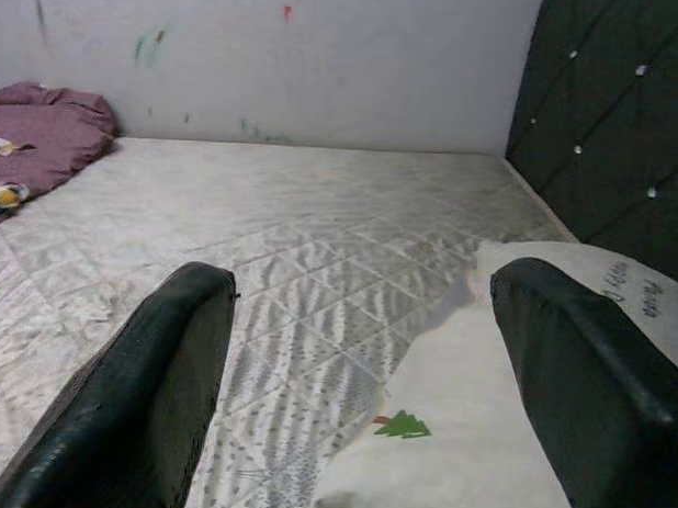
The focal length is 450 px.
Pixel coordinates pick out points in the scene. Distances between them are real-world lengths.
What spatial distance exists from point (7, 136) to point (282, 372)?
3.726 ft

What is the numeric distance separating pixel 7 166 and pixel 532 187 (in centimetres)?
132.9

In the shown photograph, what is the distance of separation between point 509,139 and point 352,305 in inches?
35.13

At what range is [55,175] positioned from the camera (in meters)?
1.098

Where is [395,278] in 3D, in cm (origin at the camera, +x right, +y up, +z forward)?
(10.1, -4.4, 81.3)

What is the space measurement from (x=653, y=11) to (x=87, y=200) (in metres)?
1.186

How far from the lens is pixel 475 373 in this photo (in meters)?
0.423

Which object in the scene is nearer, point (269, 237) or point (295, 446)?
point (295, 446)

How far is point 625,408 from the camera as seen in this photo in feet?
0.203

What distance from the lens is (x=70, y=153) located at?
118.4 centimetres

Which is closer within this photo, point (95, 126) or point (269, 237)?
point (269, 237)

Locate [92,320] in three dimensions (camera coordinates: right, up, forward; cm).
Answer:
(-37.7, -10.2, 68.1)

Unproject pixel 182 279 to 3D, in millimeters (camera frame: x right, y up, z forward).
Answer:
(-30, -5, 85)

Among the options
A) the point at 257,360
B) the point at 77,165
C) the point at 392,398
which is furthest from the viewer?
the point at 77,165

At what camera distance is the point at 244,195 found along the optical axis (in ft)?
3.553

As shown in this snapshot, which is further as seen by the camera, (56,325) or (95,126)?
(95,126)

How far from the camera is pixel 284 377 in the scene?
599 millimetres

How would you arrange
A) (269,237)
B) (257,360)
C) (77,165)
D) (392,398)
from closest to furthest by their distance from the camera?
(392,398), (257,360), (269,237), (77,165)

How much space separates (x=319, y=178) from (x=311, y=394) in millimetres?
722

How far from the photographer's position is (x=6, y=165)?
1095 millimetres

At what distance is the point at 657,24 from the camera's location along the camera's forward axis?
0.749 meters

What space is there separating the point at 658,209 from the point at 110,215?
1047 mm

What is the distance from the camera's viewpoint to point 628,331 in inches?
2.76
